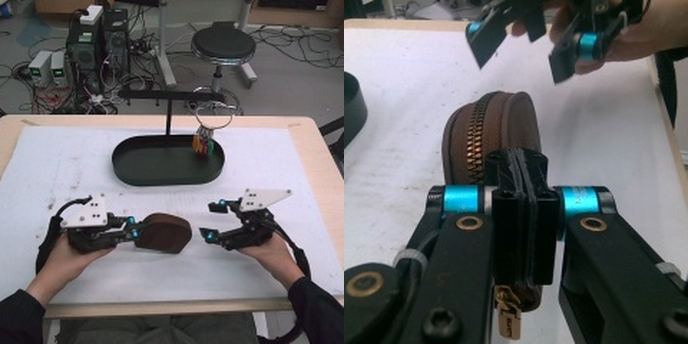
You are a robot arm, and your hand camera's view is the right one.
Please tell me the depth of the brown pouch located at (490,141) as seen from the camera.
Roughly 12.6cm from the viewpoint.
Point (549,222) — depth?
It's about 8.5cm away.
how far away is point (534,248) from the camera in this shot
Around 8.6cm.
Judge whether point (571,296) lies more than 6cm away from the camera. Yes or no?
Yes
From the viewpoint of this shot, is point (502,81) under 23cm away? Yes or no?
No
